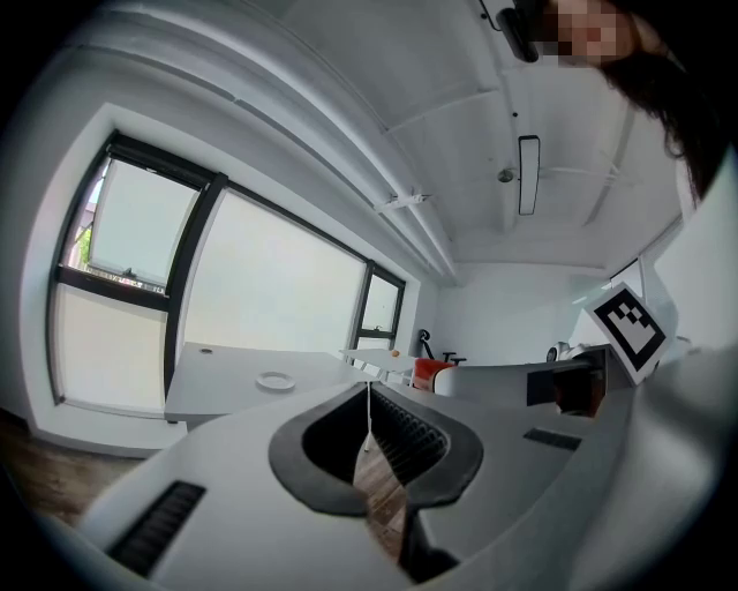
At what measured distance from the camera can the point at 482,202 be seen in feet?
7.735

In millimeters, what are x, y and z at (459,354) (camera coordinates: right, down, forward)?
(1577, 1028, 2751)

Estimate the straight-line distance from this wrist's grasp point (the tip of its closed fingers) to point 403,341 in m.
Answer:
2.464

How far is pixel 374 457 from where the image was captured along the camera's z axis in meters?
1.056

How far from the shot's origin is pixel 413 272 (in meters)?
2.329

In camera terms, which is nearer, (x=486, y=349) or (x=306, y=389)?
(x=306, y=389)

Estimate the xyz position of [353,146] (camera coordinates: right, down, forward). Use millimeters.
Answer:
(-95, -920, 870)

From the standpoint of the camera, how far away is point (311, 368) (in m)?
0.822

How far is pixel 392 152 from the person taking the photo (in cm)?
146.9

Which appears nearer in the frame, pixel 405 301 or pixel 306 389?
pixel 306 389

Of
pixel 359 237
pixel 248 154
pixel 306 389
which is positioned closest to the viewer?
pixel 306 389

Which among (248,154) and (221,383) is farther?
(248,154)

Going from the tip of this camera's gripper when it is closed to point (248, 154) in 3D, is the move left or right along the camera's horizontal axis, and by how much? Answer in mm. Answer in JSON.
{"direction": "left", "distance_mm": 690}

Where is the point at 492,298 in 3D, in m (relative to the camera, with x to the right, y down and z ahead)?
(2.143, 0.041, 2.641)

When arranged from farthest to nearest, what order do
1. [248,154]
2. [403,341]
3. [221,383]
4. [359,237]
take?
[403,341] > [359,237] > [248,154] > [221,383]

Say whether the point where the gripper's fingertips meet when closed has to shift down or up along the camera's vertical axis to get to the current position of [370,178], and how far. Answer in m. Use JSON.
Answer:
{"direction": "up", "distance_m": 0.852}

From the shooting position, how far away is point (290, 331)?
138.4cm

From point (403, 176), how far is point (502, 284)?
2691 mm

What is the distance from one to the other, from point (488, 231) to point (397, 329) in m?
2.631

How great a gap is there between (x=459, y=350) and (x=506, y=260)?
1832 millimetres

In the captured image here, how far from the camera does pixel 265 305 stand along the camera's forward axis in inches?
47.73

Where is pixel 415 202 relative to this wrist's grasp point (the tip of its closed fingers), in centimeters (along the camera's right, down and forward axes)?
(32.2, -71.4, 101.1)

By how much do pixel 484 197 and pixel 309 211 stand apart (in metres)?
2.675

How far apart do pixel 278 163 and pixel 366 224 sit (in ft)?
2.867

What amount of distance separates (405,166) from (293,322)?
2.025 meters

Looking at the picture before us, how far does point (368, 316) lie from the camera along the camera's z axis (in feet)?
7.022

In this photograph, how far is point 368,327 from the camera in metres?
2.156
